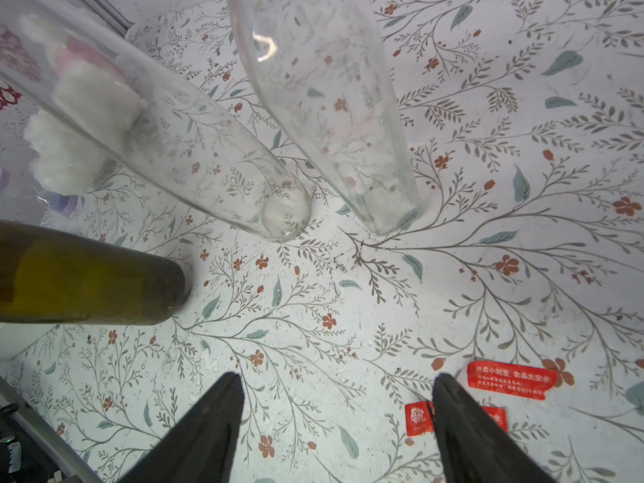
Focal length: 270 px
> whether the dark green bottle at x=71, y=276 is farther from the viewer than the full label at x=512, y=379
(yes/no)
Yes
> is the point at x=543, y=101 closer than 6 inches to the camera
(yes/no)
No
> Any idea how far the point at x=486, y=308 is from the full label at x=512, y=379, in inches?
1.9
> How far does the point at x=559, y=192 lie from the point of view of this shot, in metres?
0.212
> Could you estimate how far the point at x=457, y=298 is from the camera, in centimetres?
22.6
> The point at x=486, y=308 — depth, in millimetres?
215
